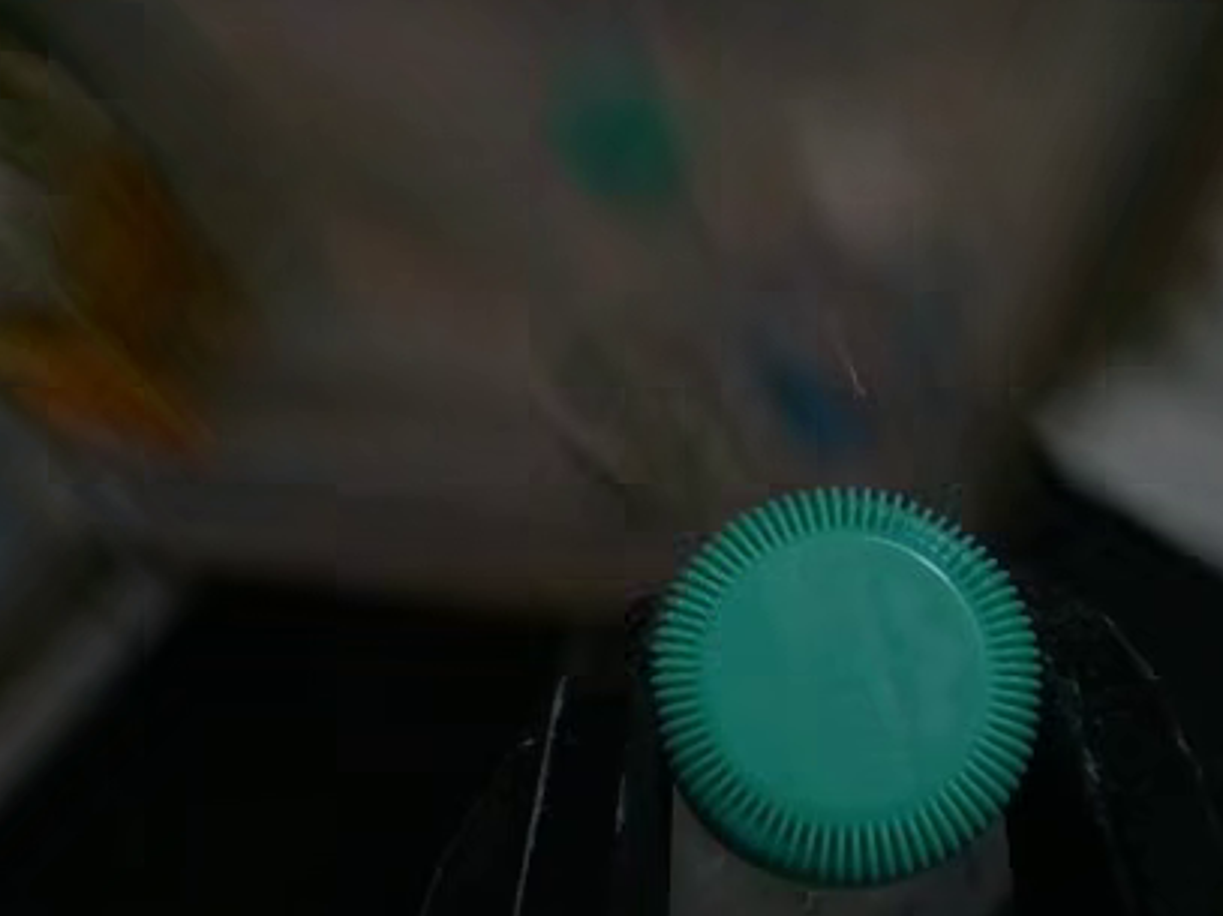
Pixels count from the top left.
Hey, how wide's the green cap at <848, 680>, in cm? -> 2.8 centimetres
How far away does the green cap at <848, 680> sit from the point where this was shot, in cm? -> 8.6 centimetres
